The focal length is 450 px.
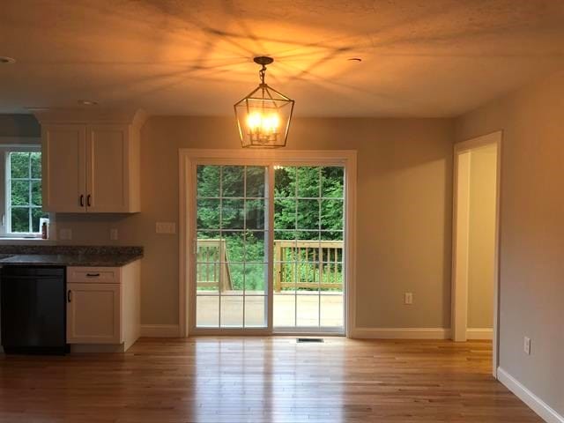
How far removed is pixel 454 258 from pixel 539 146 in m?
1.82

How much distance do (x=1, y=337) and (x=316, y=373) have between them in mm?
2930

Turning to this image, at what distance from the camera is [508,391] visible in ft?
11.5

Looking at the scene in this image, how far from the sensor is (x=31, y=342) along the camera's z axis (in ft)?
13.7

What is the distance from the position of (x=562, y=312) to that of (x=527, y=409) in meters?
0.82

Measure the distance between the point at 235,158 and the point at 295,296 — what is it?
5.40 feet

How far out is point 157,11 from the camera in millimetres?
2059

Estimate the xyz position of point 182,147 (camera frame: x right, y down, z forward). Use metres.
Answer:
(-1.04, -0.67, 4.78)

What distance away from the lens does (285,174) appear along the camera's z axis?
489 cm

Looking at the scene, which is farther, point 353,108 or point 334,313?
point 334,313

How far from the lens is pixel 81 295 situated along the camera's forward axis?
420 centimetres

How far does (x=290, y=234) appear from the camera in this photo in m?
4.92

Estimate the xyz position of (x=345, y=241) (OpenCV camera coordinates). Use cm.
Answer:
(67, 32, 484)

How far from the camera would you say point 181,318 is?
15.8 ft

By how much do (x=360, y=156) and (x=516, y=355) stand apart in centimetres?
235

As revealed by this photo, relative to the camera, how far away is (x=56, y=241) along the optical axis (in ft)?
15.6

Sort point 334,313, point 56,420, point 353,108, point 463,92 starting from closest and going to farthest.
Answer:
point 56,420
point 463,92
point 353,108
point 334,313

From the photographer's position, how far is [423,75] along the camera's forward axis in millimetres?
3129

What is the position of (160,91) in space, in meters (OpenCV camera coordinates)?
(-0.97, -0.97, 3.64)

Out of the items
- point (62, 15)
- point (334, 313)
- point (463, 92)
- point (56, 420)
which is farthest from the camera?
point (334, 313)

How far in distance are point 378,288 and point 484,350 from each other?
117cm

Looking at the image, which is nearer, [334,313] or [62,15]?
[62,15]
